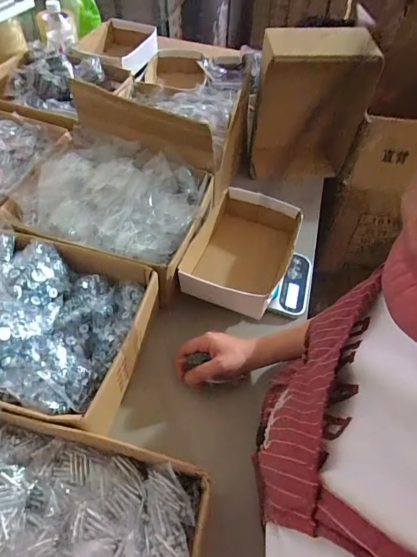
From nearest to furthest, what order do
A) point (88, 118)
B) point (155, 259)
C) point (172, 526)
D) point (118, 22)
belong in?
point (172, 526)
point (155, 259)
point (88, 118)
point (118, 22)

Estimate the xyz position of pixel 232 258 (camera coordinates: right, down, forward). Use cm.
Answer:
(4.7, -3.8, 71.6)

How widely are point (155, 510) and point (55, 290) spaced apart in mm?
334

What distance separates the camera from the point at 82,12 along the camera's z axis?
1271 millimetres

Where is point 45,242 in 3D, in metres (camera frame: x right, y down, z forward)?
(-0.264, -0.059, 0.600)

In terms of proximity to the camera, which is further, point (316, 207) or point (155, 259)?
point (316, 207)

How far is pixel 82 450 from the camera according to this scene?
464 mm

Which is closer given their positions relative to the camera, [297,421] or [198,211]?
[297,421]

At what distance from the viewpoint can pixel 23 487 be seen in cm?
42.3

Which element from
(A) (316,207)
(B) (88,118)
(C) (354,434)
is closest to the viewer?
(C) (354,434)

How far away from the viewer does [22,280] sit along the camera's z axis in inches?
21.33

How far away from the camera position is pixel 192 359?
57.2cm

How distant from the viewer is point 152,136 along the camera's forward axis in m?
0.699

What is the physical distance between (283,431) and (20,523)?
0.314 metres

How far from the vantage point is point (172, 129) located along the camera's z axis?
2.143 feet

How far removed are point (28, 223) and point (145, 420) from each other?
15.14 inches

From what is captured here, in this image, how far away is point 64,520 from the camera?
0.416 m

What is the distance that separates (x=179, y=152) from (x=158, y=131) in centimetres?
5.4

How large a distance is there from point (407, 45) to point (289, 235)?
2.588 feet

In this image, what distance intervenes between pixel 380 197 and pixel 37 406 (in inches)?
35.16

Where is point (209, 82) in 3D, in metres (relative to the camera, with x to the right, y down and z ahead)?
(0.002, -0.573, 1.082)

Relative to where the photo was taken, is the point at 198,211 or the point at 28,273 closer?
the point at 28,273

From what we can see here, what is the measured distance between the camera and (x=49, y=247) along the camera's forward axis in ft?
1.953
